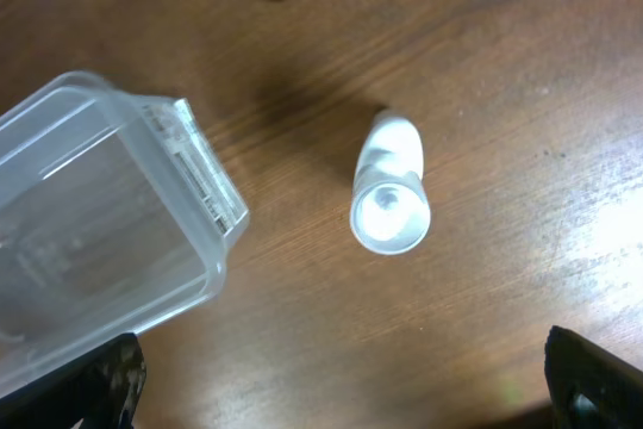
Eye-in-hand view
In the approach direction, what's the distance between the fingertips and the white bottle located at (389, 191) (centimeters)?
6.3

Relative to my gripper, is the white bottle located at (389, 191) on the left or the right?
right

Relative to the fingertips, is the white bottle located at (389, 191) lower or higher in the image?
higher

